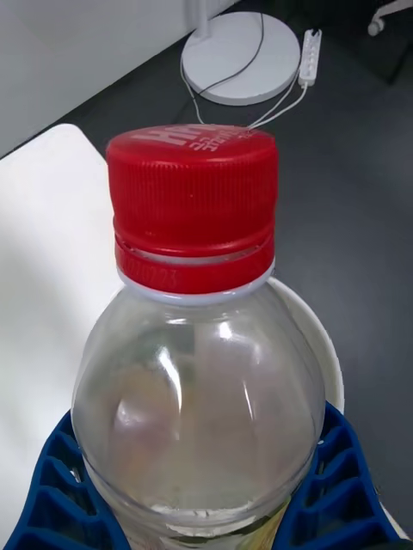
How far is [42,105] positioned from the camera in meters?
1.54

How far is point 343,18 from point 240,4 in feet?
1.81

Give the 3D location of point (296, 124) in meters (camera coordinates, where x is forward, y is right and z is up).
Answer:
(1.512, 0.420, 0.692)

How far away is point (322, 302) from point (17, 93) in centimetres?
152.2

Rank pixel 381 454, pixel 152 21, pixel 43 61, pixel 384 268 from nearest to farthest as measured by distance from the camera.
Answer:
1. pixel 381 454
2. pixel 384 268
3. pixel 43 61
4. pixel 152 21

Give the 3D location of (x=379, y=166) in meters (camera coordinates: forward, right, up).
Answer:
(1.400, 0.738, 0.466)

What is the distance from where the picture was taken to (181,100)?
1.62 m

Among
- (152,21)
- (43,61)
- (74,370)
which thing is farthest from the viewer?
(152,21)

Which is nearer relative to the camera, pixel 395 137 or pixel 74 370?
pixel 74 370

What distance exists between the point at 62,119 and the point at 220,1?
103.2 cm

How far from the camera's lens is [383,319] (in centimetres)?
116.7

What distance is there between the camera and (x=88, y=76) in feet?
5.20

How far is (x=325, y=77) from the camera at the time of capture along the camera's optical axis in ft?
5.25

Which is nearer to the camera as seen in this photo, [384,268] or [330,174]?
[384,268]

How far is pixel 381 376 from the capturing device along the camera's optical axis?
1.10m

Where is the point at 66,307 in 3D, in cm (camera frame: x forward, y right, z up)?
(54.4, -22.0, -4.8)

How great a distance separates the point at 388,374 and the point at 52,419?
1036 mm

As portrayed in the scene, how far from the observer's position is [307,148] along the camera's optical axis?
146.0 centimetres

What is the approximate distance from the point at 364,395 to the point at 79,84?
1.78 meters

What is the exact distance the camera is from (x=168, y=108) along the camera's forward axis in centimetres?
161.1

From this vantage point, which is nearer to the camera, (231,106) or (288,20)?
(231,106)

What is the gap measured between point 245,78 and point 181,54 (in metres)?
0.42

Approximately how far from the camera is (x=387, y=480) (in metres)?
1.00
